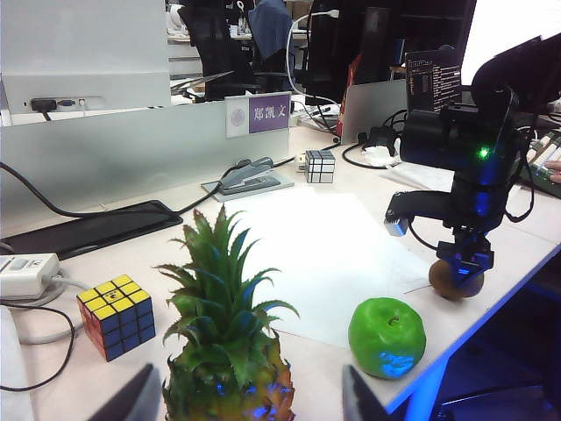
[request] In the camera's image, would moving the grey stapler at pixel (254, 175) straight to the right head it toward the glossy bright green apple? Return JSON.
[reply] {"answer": "yes"}
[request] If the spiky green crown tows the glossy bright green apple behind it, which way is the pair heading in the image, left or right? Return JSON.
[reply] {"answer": "left"}
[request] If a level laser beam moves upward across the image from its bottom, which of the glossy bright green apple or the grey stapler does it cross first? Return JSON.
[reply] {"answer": "the glossy bright green apple"}
